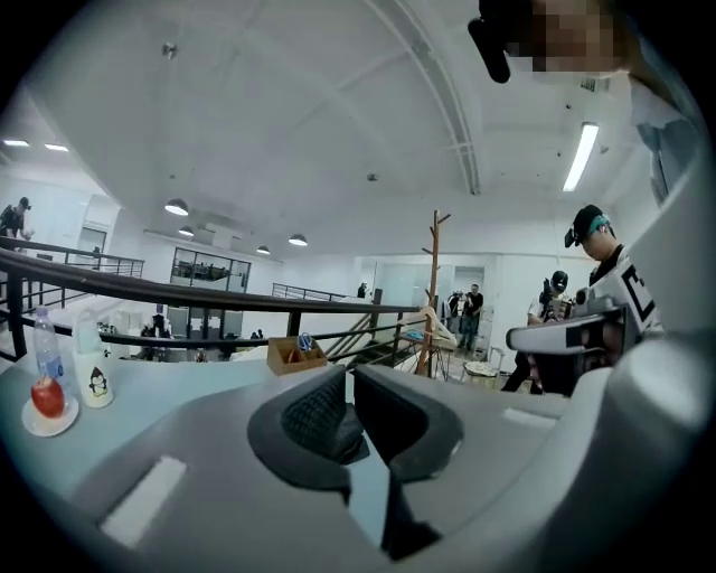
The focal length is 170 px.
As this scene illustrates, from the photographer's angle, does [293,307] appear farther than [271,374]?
Yes

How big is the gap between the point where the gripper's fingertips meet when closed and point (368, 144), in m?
3.42

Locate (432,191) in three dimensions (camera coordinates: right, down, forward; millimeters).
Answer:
(1823, -2063, 3392)

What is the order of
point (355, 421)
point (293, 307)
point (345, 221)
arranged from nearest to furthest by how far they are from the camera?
point (355, 421)
point (293, 307)
point (345, 221)

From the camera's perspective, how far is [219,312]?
633.9cm

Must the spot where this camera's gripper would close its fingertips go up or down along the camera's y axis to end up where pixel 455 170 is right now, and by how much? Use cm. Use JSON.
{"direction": "up", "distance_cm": 218.2}

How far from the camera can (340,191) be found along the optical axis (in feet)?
13.08

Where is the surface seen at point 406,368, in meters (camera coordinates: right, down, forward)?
(0.806, 1.297, 2.297)

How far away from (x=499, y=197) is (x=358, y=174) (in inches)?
116.41

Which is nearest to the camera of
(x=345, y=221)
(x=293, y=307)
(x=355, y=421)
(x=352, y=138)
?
(x=355, y=421)

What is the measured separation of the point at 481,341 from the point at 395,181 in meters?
4.24

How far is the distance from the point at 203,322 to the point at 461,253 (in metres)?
9.31

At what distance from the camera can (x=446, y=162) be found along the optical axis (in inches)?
97.52

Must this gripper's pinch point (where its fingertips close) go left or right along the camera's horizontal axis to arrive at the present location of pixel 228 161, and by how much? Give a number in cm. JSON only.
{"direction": "left", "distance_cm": 270.0}

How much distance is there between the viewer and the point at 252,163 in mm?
2926

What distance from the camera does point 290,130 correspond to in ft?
7.28

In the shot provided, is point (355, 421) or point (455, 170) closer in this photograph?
point (355, 421)

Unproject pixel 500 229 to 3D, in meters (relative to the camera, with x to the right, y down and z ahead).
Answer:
(2.782, -0.980, 2.509)

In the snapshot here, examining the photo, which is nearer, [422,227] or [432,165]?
[432,165]

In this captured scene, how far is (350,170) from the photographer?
10.497 feet

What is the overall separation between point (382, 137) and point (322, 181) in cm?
181.5

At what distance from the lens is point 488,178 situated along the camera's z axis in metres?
2.37

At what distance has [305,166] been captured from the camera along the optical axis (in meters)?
3.13

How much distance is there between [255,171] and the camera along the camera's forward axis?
3.18m

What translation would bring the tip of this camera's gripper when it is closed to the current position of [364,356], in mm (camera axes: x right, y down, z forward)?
(239, 1548, 3338)

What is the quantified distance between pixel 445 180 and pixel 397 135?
1.46 m

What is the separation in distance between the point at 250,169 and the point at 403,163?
3333mm
